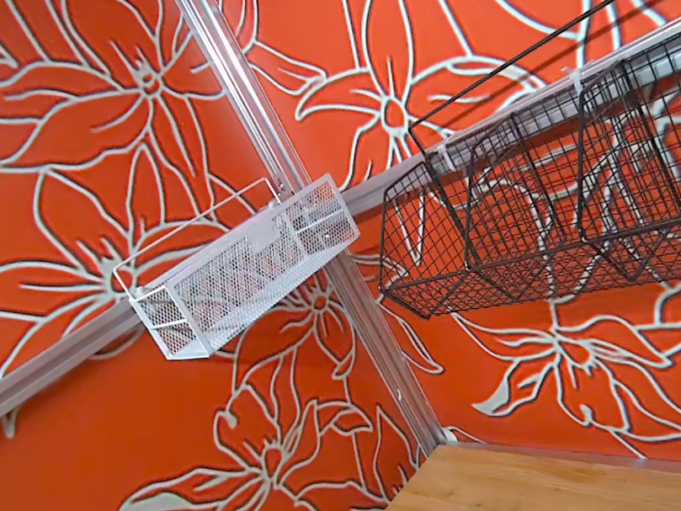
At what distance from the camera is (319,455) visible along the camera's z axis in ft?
2.67

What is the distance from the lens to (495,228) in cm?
64.2

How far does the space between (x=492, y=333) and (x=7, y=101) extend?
25.07 inches

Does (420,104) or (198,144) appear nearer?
(420,104)

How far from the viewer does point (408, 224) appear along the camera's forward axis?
29.26 inches

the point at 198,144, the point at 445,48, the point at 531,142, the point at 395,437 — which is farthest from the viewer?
the point at 395,437

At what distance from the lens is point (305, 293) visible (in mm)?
853

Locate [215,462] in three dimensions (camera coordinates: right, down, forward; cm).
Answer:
(-16.5, 25.8, 72.5)

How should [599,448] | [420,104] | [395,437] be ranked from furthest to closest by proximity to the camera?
[395,437] → [599,448] → [420,104]

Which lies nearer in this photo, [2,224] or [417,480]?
[2,224]

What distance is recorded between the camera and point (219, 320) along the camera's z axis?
2.057 feet

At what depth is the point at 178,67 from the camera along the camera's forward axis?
2.656ft

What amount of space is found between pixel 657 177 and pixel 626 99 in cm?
7.2

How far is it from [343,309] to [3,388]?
0.46 meters

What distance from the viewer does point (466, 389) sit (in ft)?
2.69

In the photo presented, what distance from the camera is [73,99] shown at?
0.72 meters

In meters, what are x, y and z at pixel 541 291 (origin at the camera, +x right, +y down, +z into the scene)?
(0.232, 0.041, 0.644)

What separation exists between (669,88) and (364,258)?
1.535 ft

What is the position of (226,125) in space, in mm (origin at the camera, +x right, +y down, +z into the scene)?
(-161, -166, 833)

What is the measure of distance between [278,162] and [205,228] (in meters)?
0.14

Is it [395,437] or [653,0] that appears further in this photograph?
[395,437]

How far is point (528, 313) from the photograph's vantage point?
2.223 ft

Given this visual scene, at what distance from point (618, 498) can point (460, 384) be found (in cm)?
28.1
